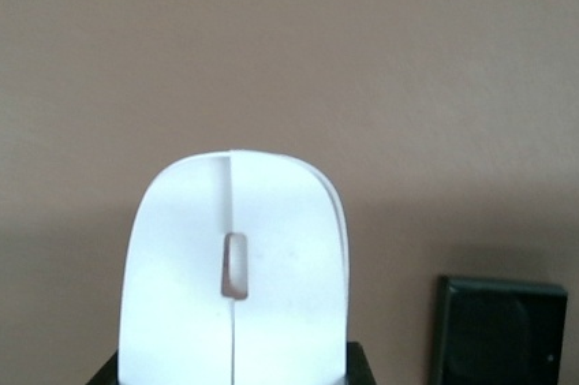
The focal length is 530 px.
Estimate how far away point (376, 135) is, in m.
0.314
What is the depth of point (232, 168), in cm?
13.1
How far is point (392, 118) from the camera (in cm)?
31.4
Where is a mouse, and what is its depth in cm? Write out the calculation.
Pixel: (232, 322)
Opposite edges: (120, 329), (346, 329)
Apparent size = 346 - 120 = 226 px
Actual size: about 5.6 cm
Distance = focal length * actual size / apparent size = 530 * 5.6 / 226 = 13.1 cm
